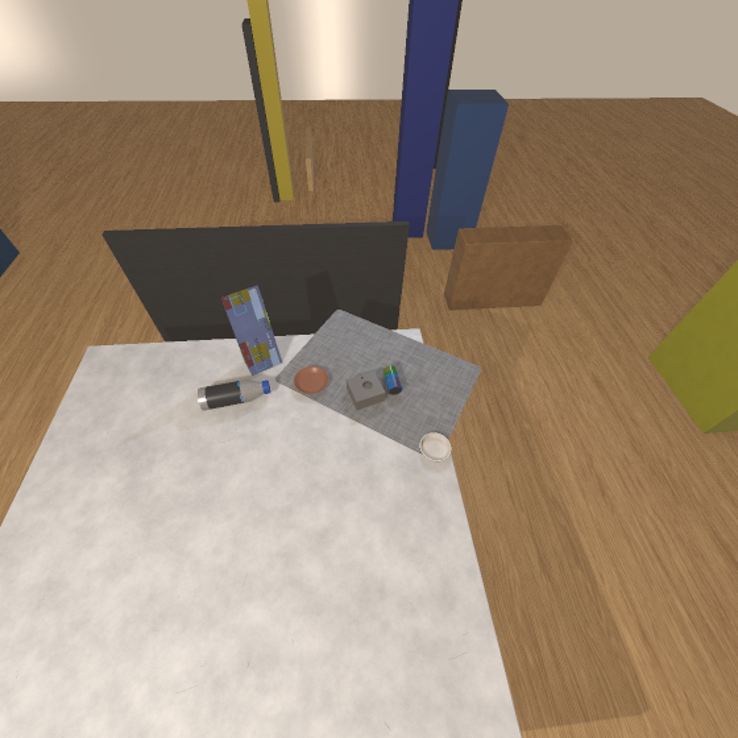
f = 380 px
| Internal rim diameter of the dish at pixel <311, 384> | 7.8 cm |
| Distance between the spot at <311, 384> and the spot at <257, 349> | 14.5 cm |
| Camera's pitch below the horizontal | 52 degrees |
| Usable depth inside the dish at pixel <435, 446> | 1.0 cm |
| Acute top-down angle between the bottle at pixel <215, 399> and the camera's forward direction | 74 degrees |
